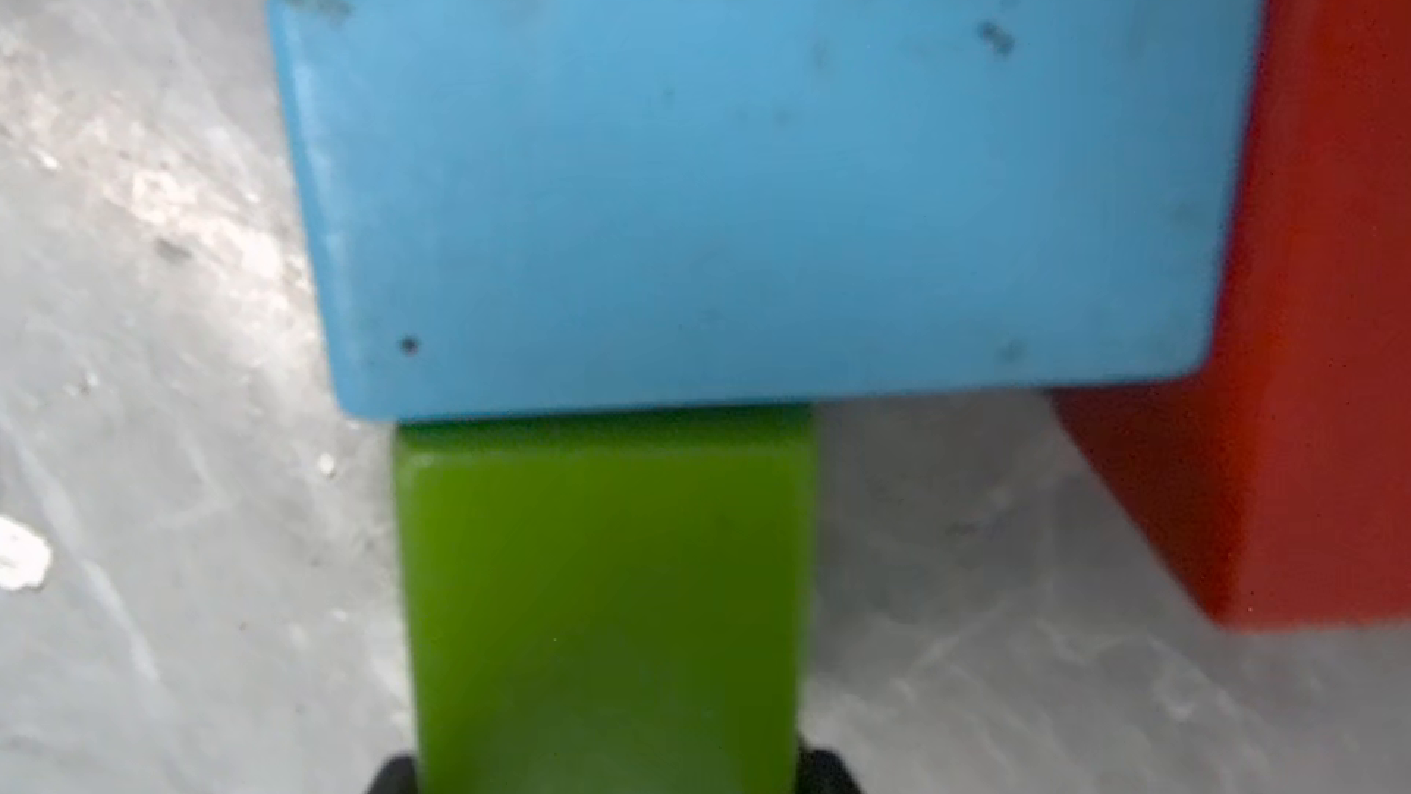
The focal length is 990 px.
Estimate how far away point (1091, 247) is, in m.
0.063
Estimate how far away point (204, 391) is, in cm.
9.8
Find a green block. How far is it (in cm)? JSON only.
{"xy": [600, 543], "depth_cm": 6.9}
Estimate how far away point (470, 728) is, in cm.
7.5
